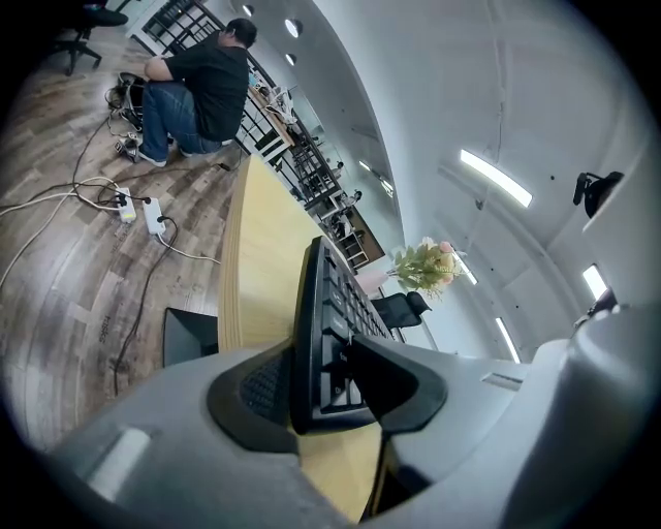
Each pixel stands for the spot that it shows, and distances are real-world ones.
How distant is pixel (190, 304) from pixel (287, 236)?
80.3 cm
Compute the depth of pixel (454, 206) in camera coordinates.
333.8 cm
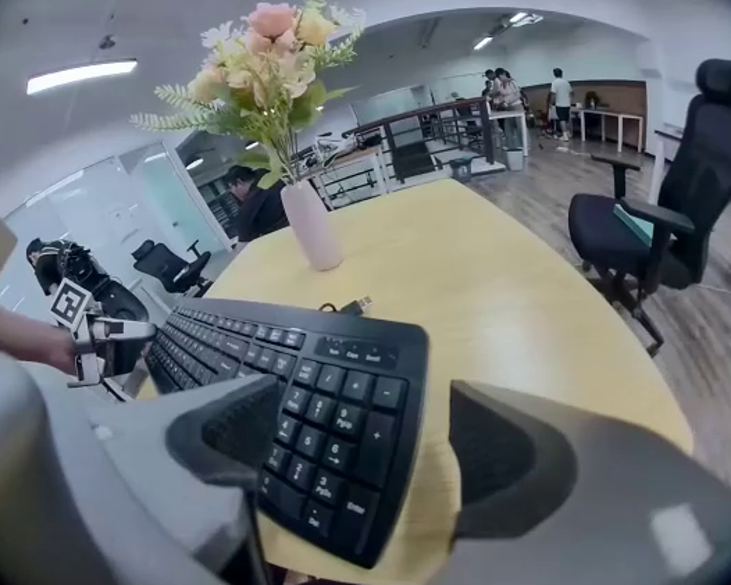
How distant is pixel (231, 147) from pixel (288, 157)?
544.2 cm
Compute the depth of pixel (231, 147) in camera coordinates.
361.1 cm
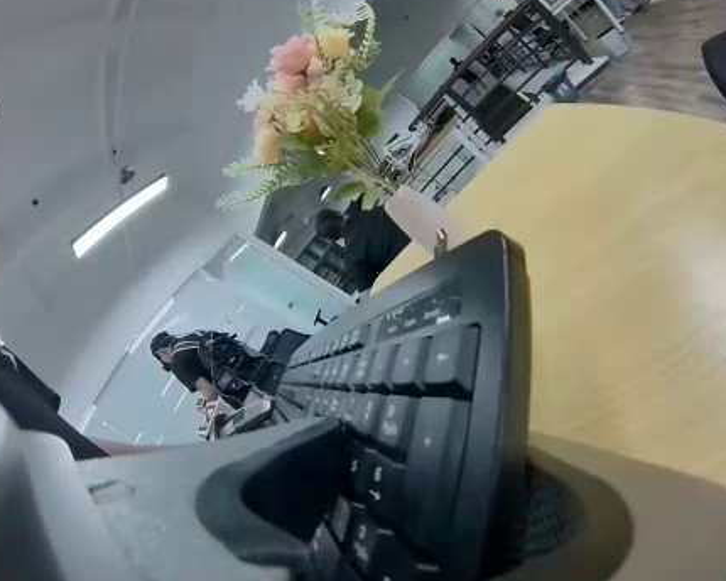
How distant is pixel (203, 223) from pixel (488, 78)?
486.9 cm
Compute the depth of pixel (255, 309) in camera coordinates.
383.9 cm
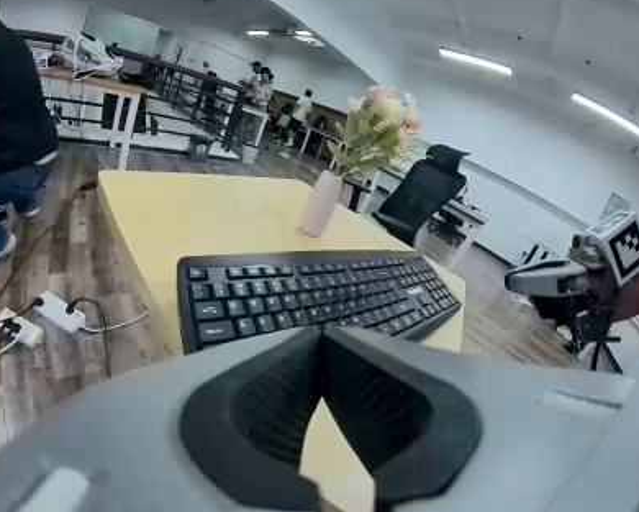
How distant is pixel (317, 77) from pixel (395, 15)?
231.1 cm
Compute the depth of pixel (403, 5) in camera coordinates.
273.9 cm
